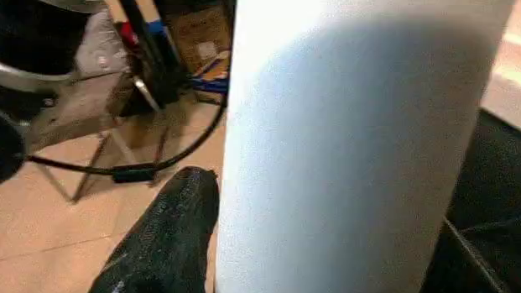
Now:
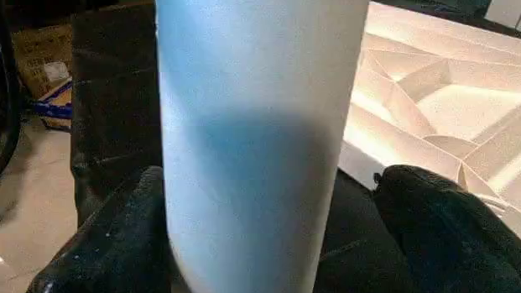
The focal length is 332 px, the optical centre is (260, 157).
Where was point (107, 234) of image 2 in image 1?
on the gripper
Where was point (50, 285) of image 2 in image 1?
on the gripper
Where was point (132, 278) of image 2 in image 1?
on the gripper
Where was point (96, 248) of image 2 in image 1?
on the gripper
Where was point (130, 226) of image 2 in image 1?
on the gripper
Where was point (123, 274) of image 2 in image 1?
on the gripper
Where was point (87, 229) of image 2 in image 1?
on the gripper
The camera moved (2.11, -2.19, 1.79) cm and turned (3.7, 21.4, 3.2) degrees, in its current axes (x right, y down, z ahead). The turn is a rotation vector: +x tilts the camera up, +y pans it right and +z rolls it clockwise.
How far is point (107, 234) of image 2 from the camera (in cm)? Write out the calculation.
Match in image 1: it moves with the camera, so can't triangulate
Depth ≈ 6.5 cm
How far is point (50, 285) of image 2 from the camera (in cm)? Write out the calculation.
Match in image 1: it moves with the camera, so can't triangulate
Depth ≈ 5.4 cm
